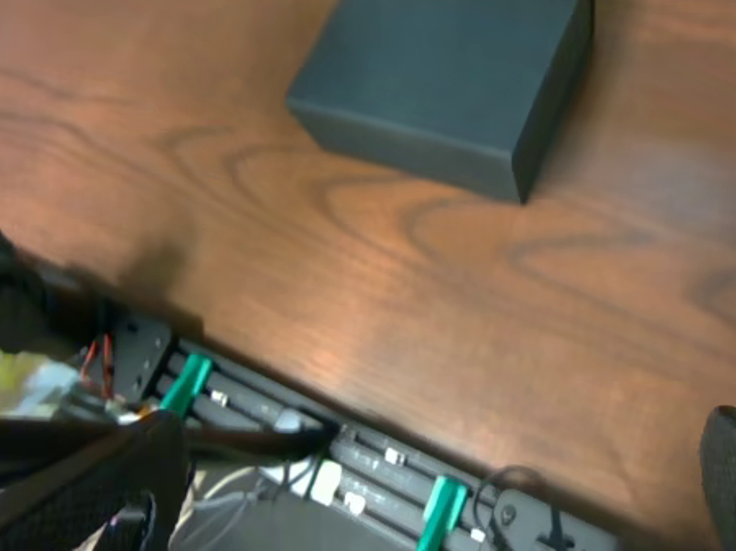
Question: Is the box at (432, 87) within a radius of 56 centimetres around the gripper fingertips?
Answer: Yes

